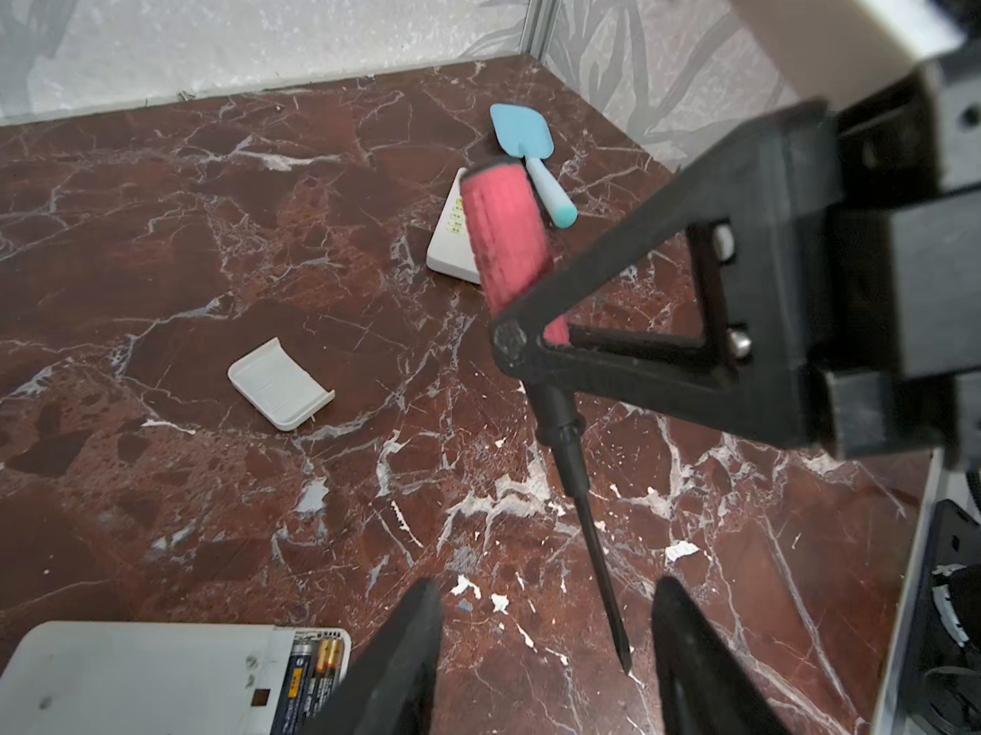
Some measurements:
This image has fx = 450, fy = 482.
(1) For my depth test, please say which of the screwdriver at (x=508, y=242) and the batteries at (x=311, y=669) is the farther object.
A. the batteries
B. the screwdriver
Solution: A.
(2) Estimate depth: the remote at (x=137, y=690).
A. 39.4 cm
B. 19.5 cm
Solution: B.
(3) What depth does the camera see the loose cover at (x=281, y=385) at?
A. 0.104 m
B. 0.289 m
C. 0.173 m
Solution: B.
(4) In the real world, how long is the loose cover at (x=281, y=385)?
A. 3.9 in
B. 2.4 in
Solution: B.
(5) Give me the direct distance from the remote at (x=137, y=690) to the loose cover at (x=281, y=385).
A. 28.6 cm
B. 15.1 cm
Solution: B.
